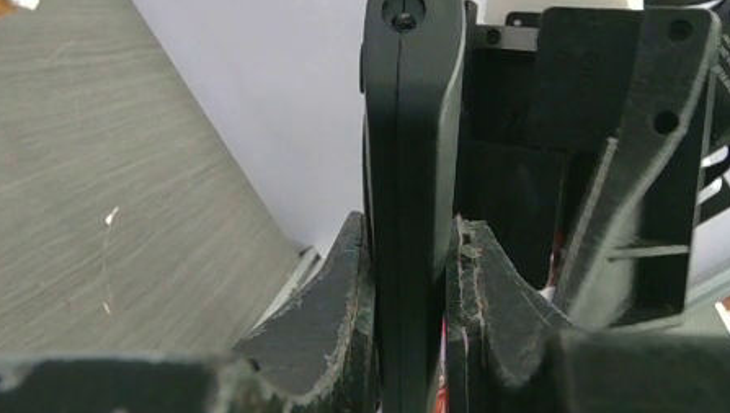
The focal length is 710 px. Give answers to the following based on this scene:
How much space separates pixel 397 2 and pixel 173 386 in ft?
0.237

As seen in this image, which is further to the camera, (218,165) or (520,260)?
(218,165)

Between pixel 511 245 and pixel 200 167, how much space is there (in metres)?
0.562

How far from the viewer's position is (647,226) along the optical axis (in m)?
0.220

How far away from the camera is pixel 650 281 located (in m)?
0.223

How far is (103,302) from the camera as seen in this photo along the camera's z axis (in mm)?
522

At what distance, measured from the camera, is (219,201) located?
30.09 inches

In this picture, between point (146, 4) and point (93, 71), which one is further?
point (146, 4)

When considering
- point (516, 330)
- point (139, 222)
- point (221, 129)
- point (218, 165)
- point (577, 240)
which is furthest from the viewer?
point (221, 129)

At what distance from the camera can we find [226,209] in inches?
30.01

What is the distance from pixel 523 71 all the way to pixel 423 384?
0.160 metres

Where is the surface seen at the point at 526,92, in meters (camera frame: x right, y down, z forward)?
(0.060, -0.042, 0.252)

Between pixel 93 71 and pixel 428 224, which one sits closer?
pixel 428 224

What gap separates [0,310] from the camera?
437 mm

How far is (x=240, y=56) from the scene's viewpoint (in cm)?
85.1

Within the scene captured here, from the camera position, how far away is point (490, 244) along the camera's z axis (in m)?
0.122

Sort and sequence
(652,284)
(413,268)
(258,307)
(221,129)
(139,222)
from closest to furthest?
(413,268) < (652,284) < (139,222) < (258,307) < (221,129)

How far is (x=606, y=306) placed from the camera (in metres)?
0.195

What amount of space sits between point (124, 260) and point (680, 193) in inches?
17.79

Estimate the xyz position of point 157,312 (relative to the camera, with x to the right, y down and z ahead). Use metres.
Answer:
(-0.157, 0.080, 0.569)

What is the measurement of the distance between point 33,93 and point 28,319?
0.202 meters

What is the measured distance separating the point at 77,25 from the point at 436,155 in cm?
67.2

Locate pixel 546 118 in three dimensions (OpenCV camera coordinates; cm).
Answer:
(6.4, -3.1, 24.1)
